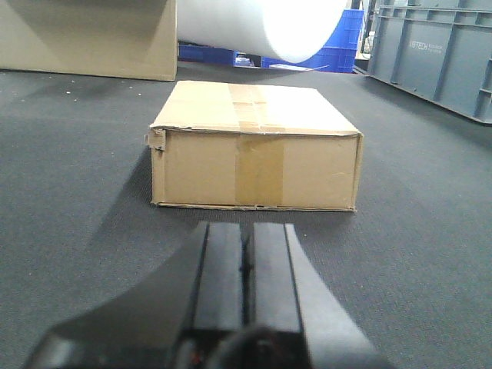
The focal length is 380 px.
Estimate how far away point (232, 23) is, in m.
1.085
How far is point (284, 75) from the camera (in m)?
1.202
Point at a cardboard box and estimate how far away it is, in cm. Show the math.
Location: (255, 147)
Edges: (147, 142), (362, 150)
Span in the image = √((362 - 147)² + (150 - 142)²) = 215 px
Physical span ≈ 22.5 cm
Depth = focal length × physical span / span in the image = 380 × 22.5 / 215 = 39.8 cm
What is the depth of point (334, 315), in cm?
7.4
